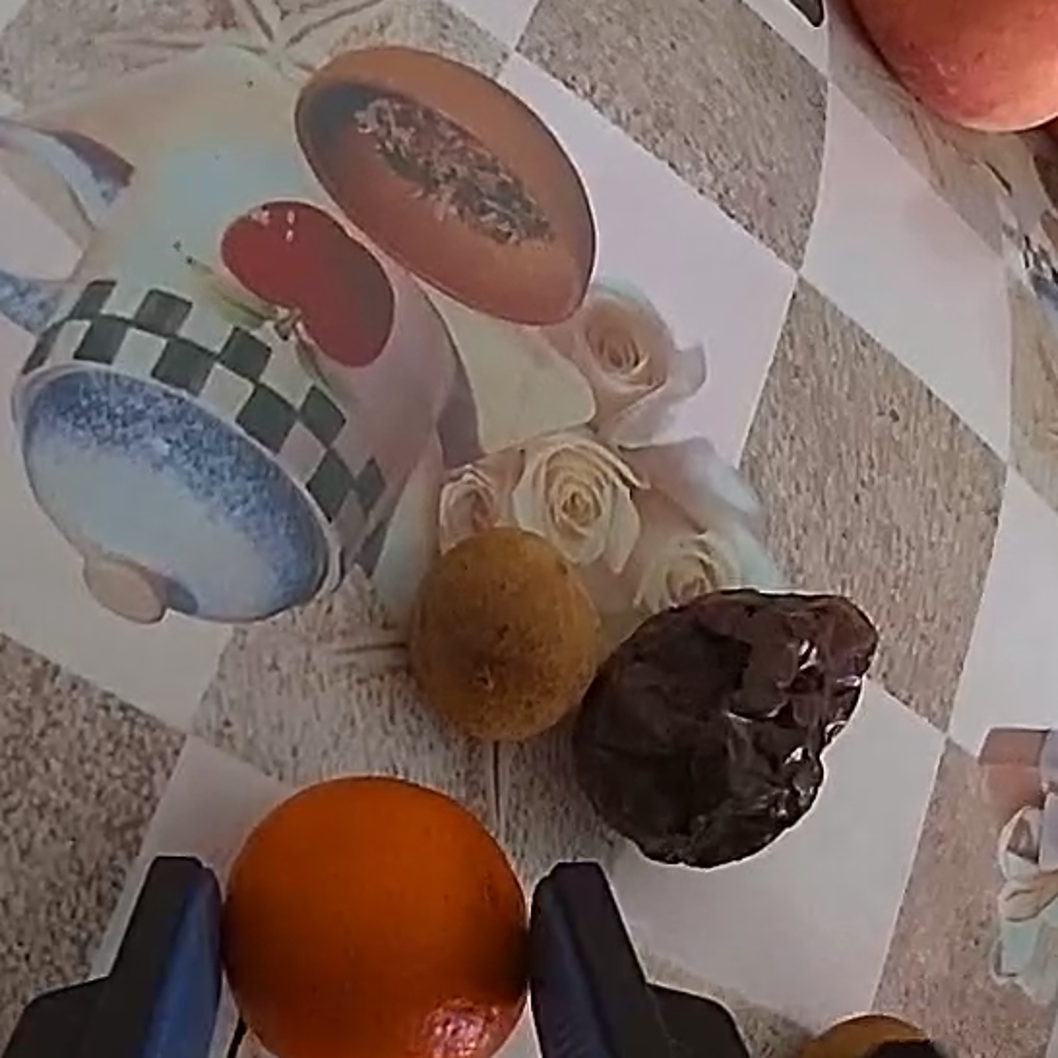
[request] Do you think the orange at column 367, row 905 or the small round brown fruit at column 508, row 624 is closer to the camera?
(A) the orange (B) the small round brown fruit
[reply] A
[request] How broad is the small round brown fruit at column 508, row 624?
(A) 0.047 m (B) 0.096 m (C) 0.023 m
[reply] C
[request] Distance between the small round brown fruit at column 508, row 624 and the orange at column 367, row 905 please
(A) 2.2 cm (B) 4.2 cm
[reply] B
